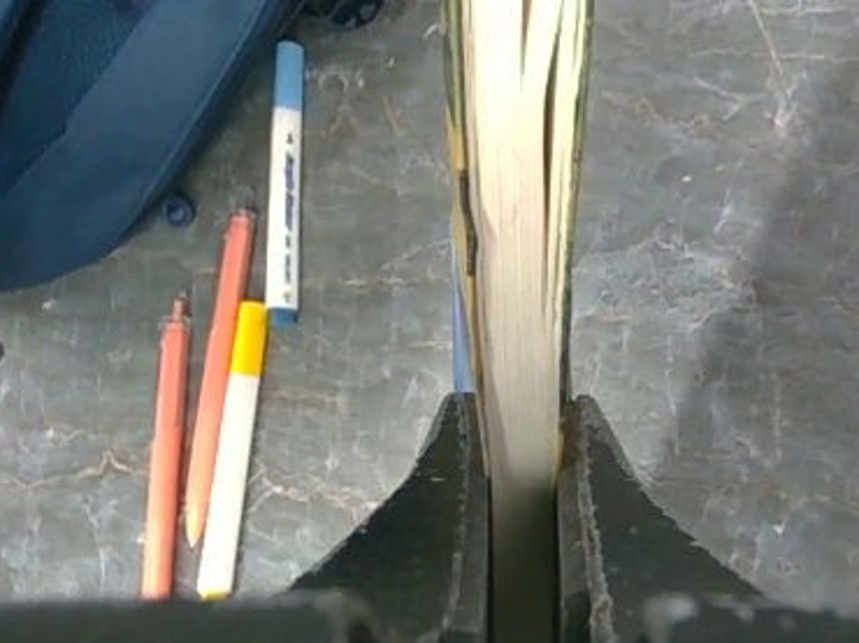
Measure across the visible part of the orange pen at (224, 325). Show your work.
Actual span ≈ 13.7 cm
Endpoints: (188, 538), (244, 209)
Span in pixels = √((244 − 188)² + (538 − 209)²) = 334 px
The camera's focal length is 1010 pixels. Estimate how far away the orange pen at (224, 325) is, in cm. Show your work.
Distance = focal length × actual span ÷ span in pixels = 1010 × 13.7 ÷ 334 = 41.4 cm
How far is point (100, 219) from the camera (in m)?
0.378
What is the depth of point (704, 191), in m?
0.367
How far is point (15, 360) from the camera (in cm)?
45.6
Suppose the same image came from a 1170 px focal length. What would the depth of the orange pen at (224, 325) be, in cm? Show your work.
Distance = focal length × actual span ÷ span in pixels = 1170 × 13.7 ÷ 334 = 48.0 cm
